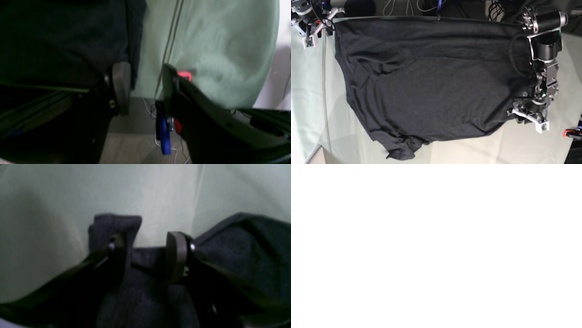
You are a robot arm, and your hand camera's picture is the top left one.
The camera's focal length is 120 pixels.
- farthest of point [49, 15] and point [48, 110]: point [48, 110]
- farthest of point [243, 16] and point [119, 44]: point [243, 16]
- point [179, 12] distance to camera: 18 centimetres
